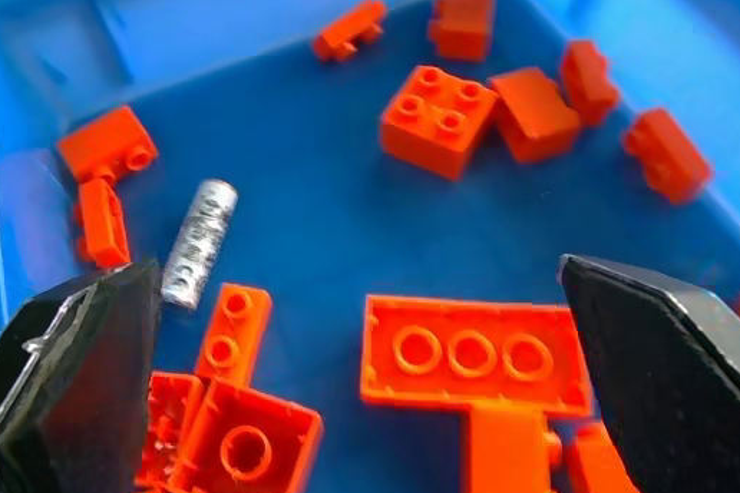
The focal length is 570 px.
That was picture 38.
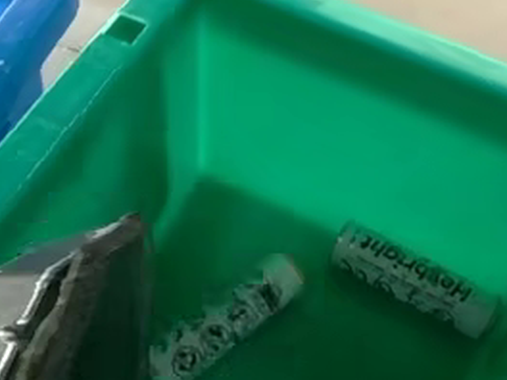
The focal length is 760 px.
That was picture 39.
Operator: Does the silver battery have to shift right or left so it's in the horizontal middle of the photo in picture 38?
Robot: Right
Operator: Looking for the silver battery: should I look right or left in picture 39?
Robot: Right
